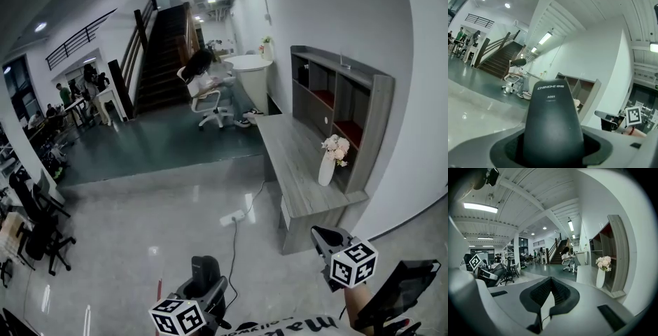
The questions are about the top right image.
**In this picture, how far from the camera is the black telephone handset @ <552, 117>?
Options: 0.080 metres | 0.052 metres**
0.080 metres

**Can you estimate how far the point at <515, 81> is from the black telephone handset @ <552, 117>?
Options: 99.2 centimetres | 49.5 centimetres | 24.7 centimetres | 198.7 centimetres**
198.7 centimetres

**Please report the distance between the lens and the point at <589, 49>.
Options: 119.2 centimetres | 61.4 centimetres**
119.2 centimetres

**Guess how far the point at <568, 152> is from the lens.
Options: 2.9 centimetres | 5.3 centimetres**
5.3 centimetres

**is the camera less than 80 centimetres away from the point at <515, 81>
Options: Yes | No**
No

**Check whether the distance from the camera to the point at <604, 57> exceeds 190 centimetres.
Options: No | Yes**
No

